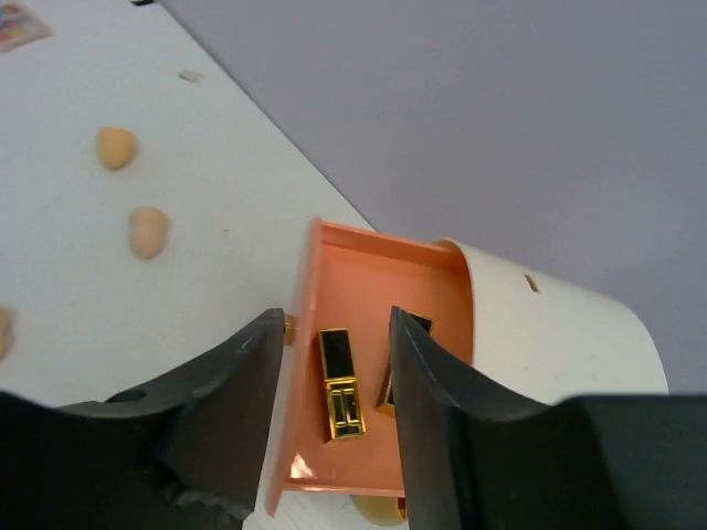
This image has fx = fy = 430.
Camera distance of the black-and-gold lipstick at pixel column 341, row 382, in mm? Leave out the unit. 272
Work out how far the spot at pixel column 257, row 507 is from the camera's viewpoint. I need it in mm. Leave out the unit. 412
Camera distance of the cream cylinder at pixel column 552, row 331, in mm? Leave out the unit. 299
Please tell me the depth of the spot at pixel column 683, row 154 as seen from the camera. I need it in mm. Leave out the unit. 314
